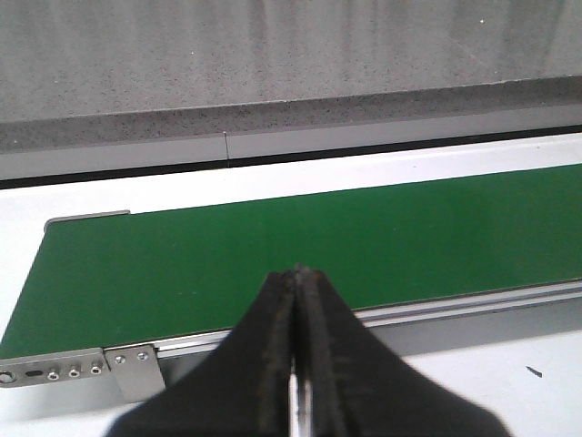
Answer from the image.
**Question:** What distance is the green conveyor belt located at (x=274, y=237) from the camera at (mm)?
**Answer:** 406 millimetres, roughly.

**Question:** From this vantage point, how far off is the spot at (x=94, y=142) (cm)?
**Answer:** It's 56.3 centimetres away.

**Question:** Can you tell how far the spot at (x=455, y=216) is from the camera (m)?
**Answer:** Roughly 0.422 metres.

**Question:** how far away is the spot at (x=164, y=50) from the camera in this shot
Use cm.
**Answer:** 70.7 centimetres.

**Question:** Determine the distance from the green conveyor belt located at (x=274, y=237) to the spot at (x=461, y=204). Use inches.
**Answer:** About 7.3 inches, straight-line.

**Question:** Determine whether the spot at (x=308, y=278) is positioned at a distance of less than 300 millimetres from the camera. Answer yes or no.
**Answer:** yes

